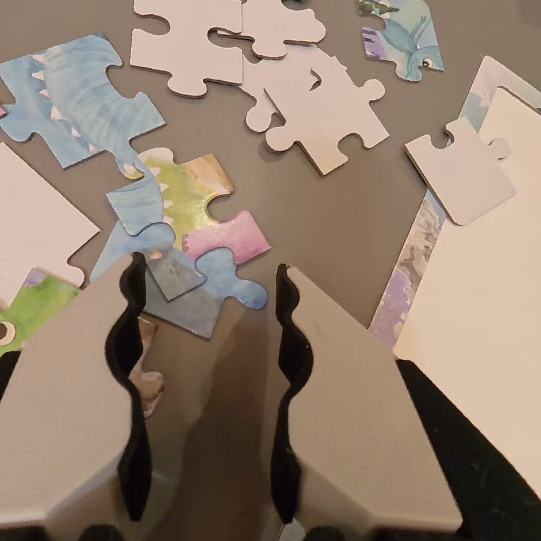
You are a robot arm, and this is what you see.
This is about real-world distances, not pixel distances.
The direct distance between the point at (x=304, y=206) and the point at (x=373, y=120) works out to 62 mm.
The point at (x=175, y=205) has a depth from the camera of 162 mm.
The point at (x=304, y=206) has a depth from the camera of 186 mm.
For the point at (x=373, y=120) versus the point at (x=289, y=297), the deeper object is the point at (x=373, y=120).
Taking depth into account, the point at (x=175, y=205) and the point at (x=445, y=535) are 133 mm apart.
